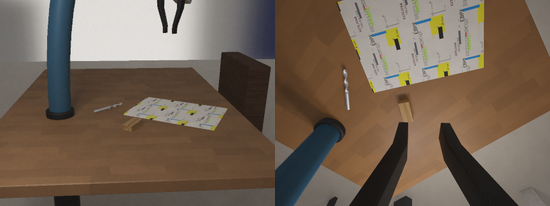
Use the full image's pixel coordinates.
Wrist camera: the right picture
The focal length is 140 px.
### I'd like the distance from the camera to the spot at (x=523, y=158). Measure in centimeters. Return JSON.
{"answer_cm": 149.8}

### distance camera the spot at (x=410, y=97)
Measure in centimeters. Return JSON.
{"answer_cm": 38.3}

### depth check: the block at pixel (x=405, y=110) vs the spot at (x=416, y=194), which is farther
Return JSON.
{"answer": "spot at (x=416, y=194)"}

